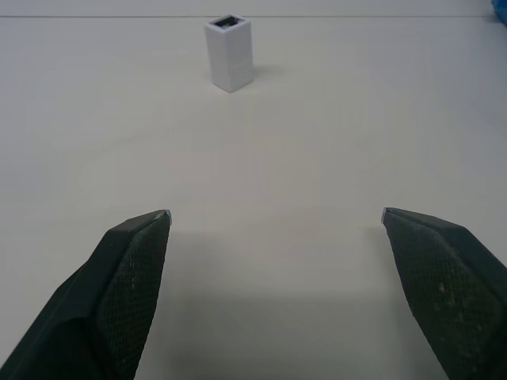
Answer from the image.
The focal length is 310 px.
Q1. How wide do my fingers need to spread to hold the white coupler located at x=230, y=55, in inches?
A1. 0.9 in

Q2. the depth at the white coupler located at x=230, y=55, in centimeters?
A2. 15.8 cm

